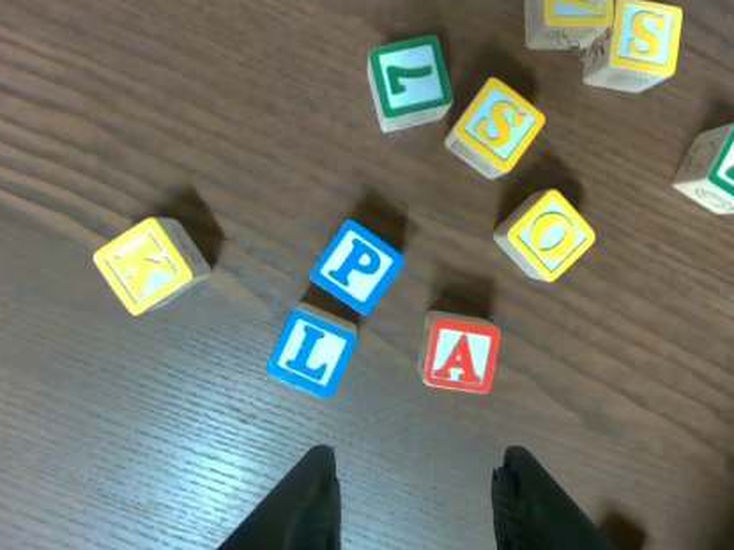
Prompt: Report the point-to-point distance between the surface at 644,504 and the surface at 706,144. Reply in plain English.
Response: ~180 mm

Prompt: Depth of the surface at 259,175 from the viewer? Reply in plain English.
Response: Estimated at 268 mm.

Prompt: What's the depth of the surface at 29,85 in this frame? Reply in plain English.
Response: Somewhere near 266 mm.

Prompt: Kindly provide the distance between the surface at 289,179 and the surface at 59,278. Reply in plain English.
Response: About 113 mm, straight-line.

Prompt: From the camera, how far is the surface at 706,144? Reply in plain English.
Response: I'd estimate 253 mm.

Prompt: If I'm looking through this camera, how far away is the surface at 289,179? Reply in plain English.
Response: Estimated at 268 mm.

